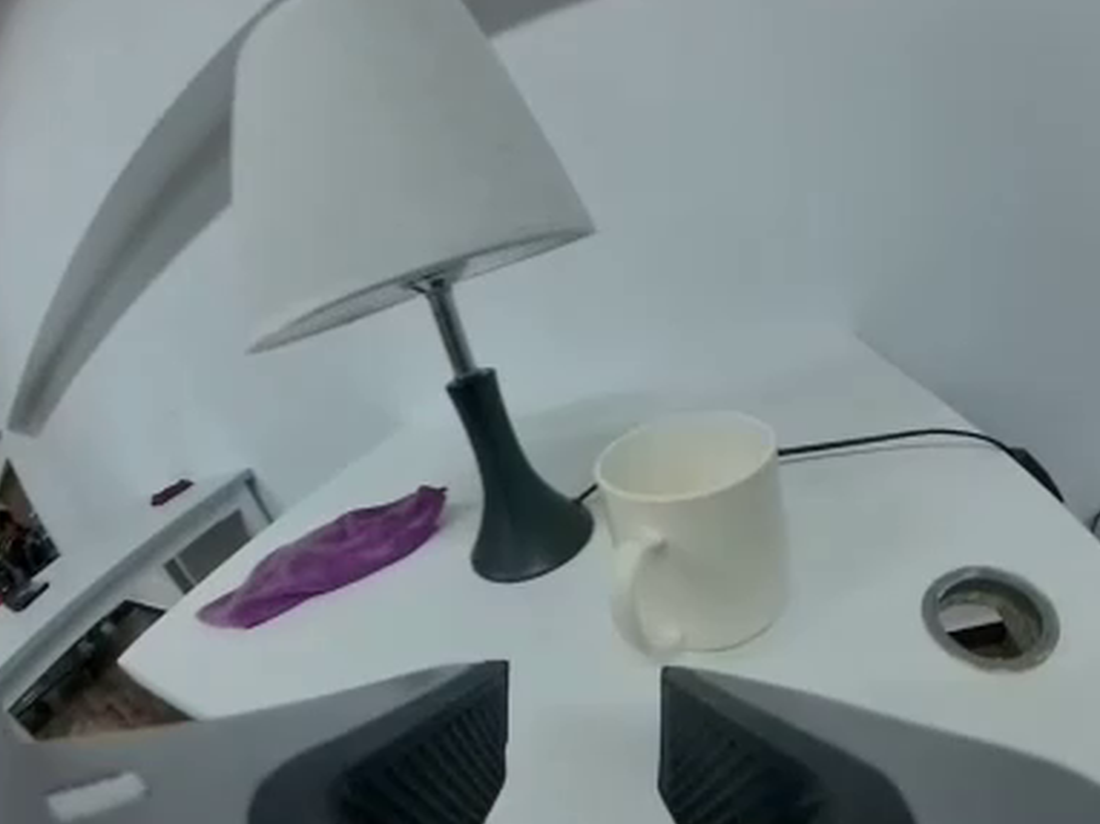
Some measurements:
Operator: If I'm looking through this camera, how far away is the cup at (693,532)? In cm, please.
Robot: about 16 centimeters
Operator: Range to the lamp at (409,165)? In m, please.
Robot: about 0.15 meters
